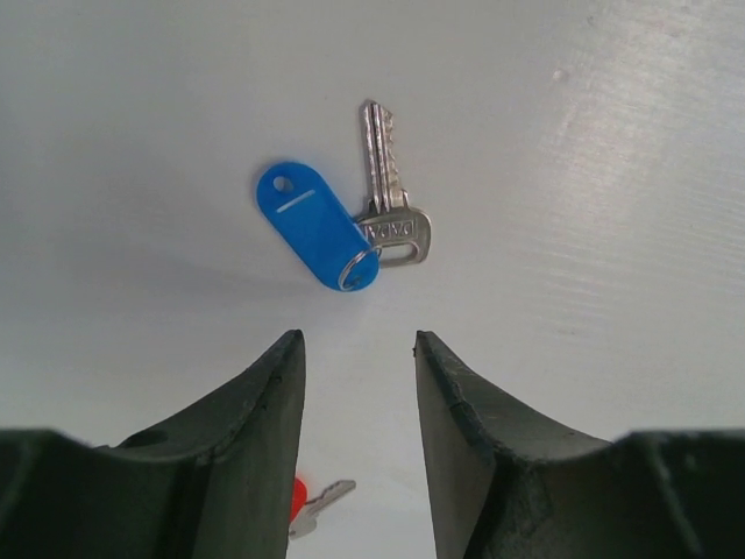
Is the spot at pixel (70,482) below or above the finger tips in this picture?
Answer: below
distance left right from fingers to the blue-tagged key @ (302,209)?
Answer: left: 1.7 cm
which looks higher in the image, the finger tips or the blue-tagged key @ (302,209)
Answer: the blue-tagged key @ (302,209)
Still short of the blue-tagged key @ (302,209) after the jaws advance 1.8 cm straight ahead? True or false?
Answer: true
